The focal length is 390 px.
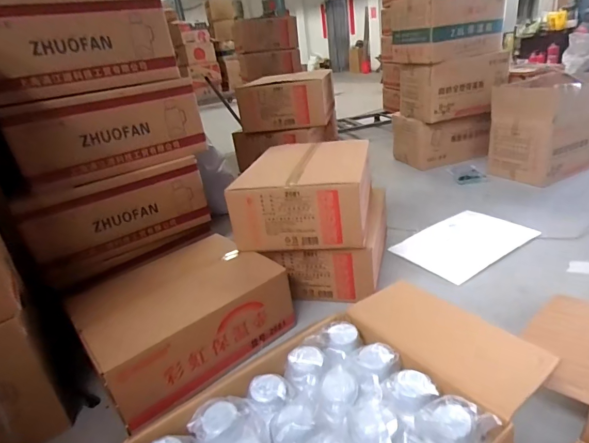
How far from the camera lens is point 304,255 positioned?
5.306ft

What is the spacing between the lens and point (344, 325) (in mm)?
1144

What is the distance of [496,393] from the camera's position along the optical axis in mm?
885

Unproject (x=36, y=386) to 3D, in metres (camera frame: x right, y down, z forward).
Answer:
(-0.797, 0.511, 1.247)

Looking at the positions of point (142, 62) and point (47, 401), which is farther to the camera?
point (142, 62)

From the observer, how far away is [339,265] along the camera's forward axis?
1.593 m

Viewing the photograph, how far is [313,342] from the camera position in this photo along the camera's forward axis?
3.635 ft

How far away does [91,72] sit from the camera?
55.40 inches

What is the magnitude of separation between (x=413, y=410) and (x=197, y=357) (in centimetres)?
73.7

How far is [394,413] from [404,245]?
1302mm

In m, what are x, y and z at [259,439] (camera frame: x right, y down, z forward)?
(-0.076, 0.481, 0.860)

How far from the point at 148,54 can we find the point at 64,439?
1399 mm

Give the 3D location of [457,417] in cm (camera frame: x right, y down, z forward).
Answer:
(35.0, 42.0, 81.3)

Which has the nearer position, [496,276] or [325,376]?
[325,376]

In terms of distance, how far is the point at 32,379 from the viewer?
1230 mm

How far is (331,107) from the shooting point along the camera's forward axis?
2.573m

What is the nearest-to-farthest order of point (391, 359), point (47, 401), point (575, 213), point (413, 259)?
point (391, 359) < point (47, 401) < point (413, 259) < point (575, 213)

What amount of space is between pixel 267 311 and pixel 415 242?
1.032m

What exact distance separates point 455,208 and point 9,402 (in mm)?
2414

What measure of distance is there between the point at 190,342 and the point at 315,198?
66.7cm

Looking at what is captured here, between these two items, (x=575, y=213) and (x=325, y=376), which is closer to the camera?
(x=325, y=376)

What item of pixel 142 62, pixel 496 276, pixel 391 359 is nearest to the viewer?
pixel 391 359

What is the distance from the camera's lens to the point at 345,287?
1640 mm
